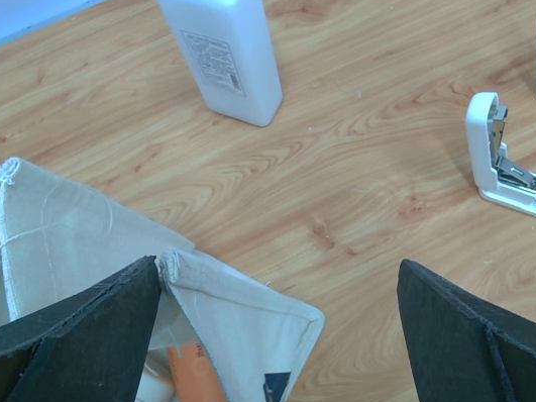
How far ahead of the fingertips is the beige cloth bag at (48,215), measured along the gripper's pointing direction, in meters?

about 0.028 m

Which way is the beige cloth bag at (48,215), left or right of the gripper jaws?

left

